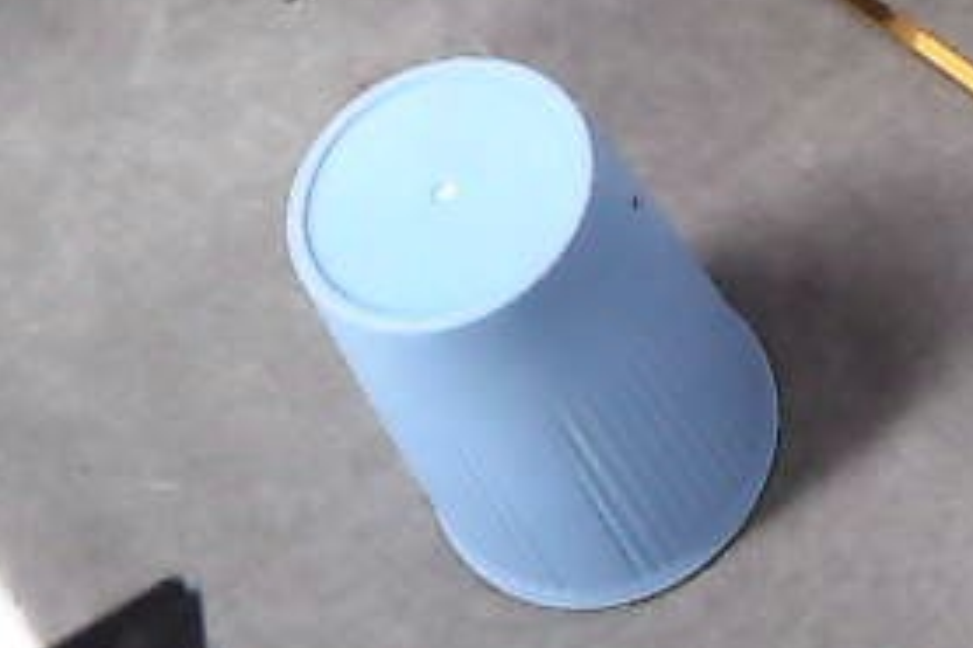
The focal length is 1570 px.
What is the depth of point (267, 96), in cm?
43.5
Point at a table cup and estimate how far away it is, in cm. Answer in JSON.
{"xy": [533, 338], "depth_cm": 26.3}
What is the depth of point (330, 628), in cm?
35.2
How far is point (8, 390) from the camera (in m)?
0.405
